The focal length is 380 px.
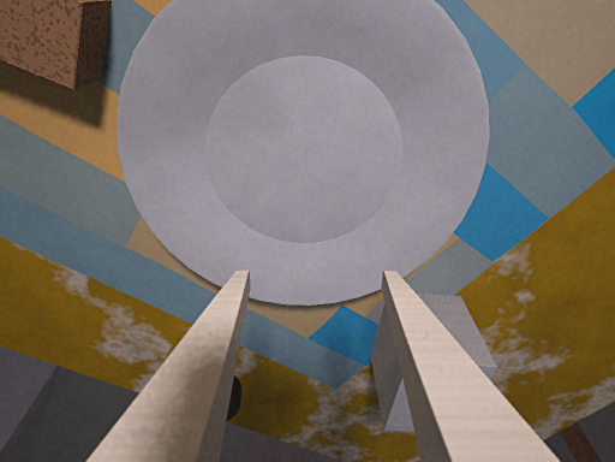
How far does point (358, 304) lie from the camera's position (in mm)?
355

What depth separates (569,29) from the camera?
23.1 centimetres

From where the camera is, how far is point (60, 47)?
0.660 feet

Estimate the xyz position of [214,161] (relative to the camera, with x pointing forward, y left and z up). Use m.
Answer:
(0.271, 0.067, 0.050)

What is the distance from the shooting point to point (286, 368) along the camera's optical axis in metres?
0.41

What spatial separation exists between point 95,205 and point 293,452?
1927mm

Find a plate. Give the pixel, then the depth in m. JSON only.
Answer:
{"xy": [303, 140], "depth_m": 0.263}

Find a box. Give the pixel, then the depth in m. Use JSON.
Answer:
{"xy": [55, 39], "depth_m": 0.199}

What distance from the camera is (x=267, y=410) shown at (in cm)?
44.8

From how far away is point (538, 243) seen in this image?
32.0cm

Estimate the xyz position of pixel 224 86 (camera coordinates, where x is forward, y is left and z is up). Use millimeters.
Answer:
(242, 54, 93)

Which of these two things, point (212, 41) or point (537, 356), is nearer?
point (212, 41)

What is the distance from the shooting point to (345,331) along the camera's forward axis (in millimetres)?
374

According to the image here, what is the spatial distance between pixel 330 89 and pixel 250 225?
0.12 metres

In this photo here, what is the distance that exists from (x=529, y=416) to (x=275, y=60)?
0.50 meters

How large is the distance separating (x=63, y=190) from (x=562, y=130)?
0.37 metres

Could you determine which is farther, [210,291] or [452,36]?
[210,291]

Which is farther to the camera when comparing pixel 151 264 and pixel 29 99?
pixel 151 264

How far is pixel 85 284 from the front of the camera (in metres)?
0.34
